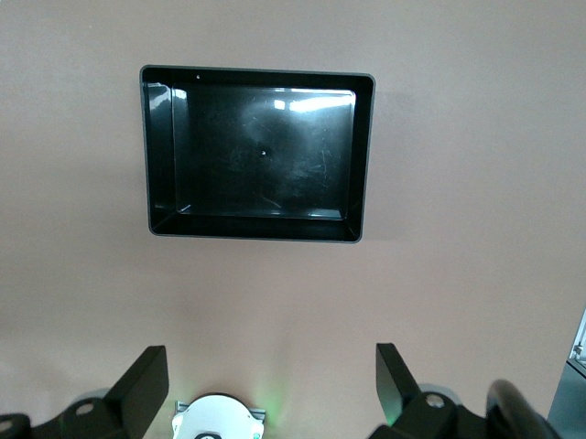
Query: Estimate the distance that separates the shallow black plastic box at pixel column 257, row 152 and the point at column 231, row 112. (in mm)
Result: Approximately 79 mm.
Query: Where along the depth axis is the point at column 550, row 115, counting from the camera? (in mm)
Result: 580 mm, roughly.
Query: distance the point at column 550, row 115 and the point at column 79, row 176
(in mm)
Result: About 812 mm apart.
